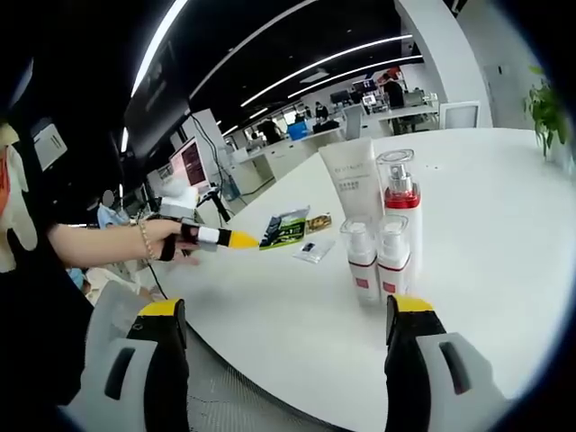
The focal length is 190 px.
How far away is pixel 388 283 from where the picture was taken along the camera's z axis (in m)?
0.16

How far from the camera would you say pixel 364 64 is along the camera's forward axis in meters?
3.75

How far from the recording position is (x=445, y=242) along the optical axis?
22.0 centimetres

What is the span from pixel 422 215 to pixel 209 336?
44.6 cm

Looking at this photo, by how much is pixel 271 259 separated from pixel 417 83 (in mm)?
6075

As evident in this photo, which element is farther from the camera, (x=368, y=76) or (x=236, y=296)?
(x=368, y=76)

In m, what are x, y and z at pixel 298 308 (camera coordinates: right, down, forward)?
(0.019, 0.134, 0.256)

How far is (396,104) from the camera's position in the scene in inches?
122.45

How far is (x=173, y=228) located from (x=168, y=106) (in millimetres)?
562

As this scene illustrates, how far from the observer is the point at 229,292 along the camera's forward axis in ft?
1.15

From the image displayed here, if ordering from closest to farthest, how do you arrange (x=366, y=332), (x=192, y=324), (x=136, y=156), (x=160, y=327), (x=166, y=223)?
(x=160, y=327) < (x=366, y=332) < (x=166, y=223) < (x=192, y=324) < (x=136, y=156)

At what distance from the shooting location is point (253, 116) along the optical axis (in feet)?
16.27

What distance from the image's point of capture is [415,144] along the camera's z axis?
0.65 meters

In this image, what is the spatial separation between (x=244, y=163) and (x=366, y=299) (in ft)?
12.87

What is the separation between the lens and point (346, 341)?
0.590ft

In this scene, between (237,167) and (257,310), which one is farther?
(237,167)

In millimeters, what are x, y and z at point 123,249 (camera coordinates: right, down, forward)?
(-258, 53, 219)

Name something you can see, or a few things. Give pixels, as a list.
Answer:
- white counter [486,269]
